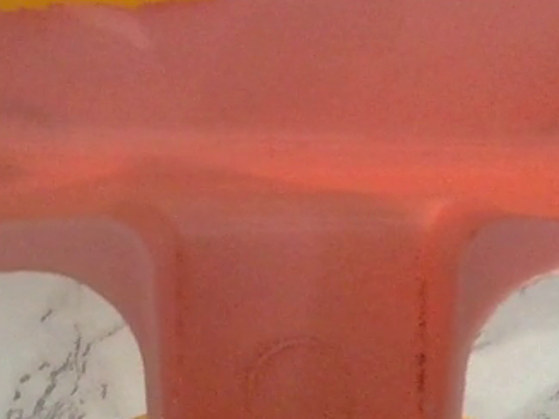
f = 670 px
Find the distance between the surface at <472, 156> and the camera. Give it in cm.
9.5 centimeters
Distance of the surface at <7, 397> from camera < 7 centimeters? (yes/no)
no
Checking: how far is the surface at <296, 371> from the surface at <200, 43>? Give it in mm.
52 millimeters
